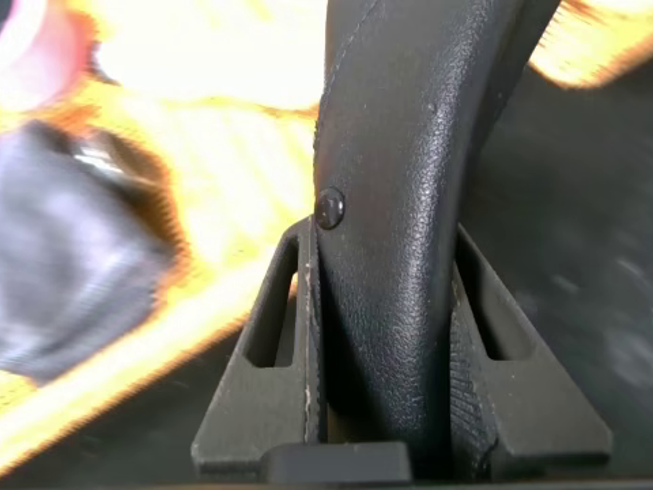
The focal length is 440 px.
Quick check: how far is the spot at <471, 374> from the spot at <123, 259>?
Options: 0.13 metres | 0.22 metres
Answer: 0.22 metres
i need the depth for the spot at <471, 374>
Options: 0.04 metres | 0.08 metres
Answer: 0.08 metres
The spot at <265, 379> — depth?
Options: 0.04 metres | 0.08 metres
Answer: 0.08 metres
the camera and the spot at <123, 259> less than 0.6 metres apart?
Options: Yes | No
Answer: Yes
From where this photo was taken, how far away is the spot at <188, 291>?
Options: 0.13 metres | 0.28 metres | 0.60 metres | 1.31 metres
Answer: 0.28 metres
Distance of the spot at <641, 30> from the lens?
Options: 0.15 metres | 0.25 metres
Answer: 0.25 metres
